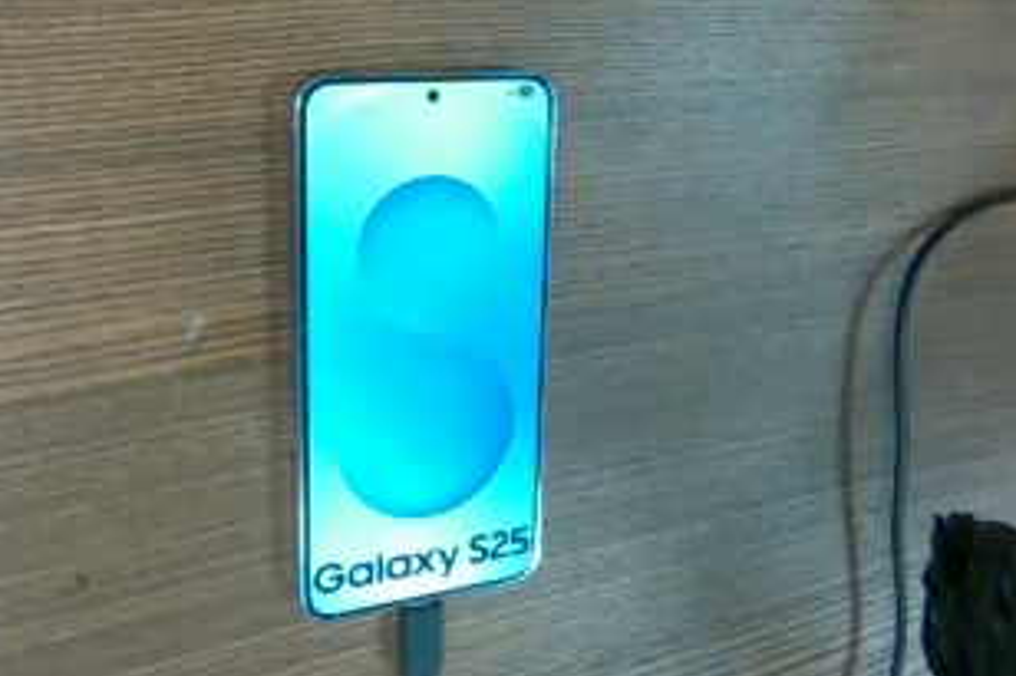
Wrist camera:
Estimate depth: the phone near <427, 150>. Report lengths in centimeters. Approx. 27.3 cm.
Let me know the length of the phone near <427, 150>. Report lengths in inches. Approx. 5.6 in.
